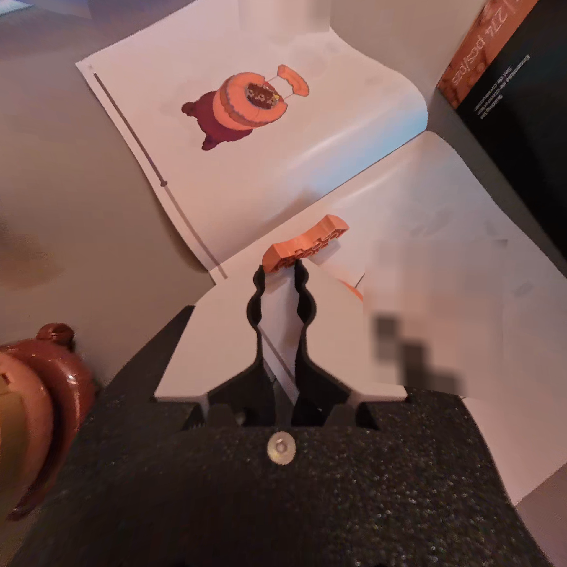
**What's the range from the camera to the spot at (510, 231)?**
~150 mm

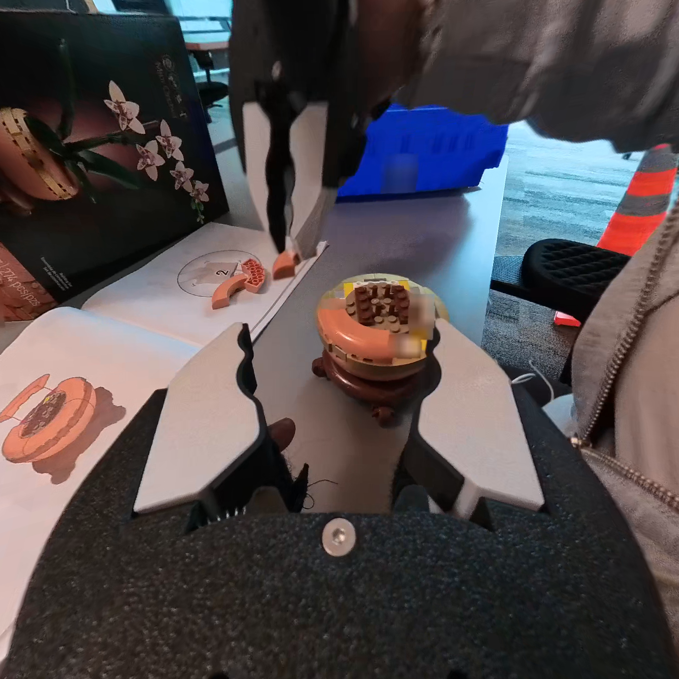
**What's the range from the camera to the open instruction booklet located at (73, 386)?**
~208 mm

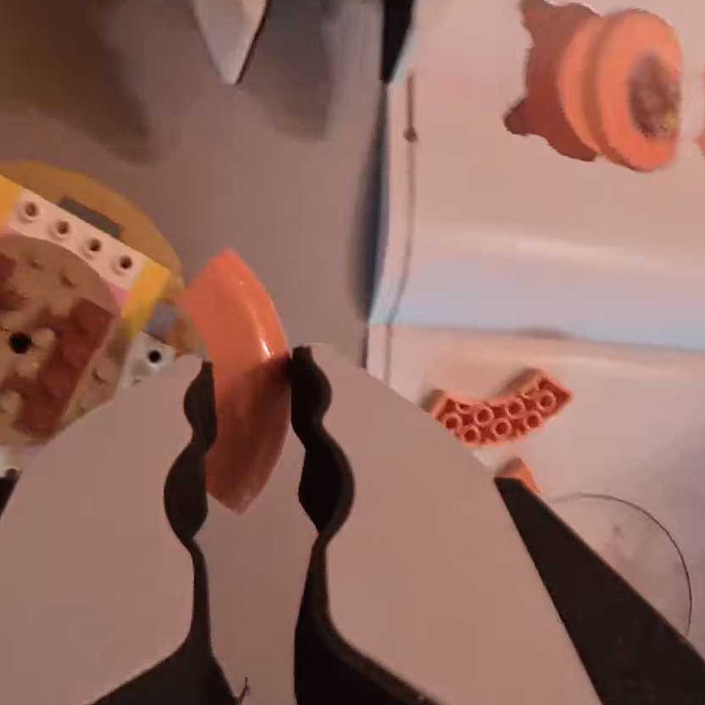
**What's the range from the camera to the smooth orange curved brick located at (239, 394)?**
~135 mm

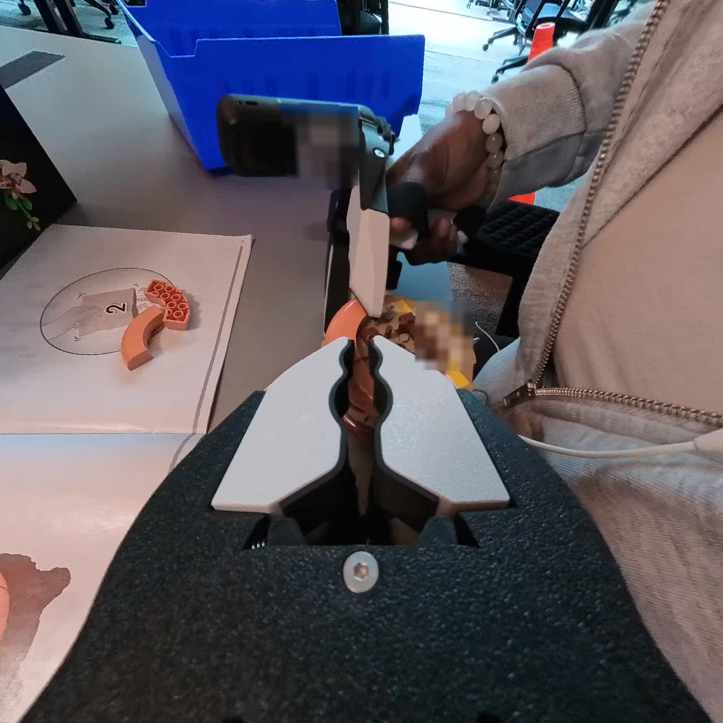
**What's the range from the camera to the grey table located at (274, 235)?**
~301 mm

